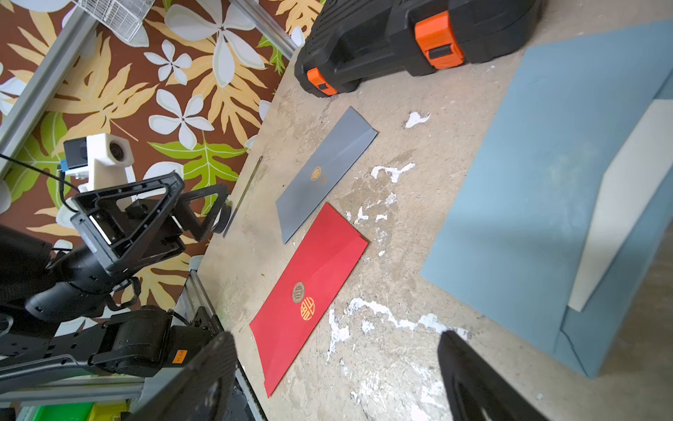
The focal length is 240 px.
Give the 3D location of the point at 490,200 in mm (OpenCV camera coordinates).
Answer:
(128, -7, 193)

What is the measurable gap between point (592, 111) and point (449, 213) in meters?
0.114

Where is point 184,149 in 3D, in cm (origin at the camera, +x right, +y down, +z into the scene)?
(-41.6, -15.6, 65.4)

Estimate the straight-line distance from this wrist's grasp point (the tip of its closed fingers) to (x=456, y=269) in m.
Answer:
0.138

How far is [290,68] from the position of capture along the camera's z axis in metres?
0.725

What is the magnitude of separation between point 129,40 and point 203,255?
1.722ft

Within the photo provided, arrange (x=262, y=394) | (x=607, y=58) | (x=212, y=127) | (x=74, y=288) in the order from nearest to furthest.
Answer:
(x=607, y=58), (x=74, y=288), (x=262, y=394), (x=212, y=127)

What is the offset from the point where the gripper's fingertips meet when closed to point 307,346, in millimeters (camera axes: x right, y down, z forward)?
(-33, 100, 185)

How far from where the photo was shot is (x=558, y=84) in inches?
7.44

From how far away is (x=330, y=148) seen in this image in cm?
39.5

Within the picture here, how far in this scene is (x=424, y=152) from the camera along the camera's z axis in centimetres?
26.0

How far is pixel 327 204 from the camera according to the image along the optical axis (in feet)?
1.134

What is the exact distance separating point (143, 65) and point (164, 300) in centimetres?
57.6

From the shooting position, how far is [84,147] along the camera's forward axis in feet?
0.805

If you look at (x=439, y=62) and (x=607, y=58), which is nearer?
(x=607, y=58)

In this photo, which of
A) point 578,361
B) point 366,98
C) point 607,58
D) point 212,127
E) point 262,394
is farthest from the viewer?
point 212,127

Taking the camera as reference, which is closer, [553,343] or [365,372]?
[553,343]

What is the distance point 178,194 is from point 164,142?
1.743 feet

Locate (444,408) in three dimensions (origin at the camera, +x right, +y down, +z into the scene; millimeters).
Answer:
(79, 133, 169)

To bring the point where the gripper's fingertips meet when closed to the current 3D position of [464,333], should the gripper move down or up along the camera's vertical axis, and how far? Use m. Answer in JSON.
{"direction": "down", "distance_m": 0.035}

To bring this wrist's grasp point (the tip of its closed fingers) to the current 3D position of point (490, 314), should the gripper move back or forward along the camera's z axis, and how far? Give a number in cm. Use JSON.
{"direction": "forward", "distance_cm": 7.2}

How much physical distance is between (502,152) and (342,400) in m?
0.256

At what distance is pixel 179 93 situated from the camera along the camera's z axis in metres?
0.632

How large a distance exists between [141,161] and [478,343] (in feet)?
2.493

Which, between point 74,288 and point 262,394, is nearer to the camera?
point 74,288

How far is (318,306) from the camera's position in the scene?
0.943 feet

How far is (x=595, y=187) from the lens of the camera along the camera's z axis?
0.152 m
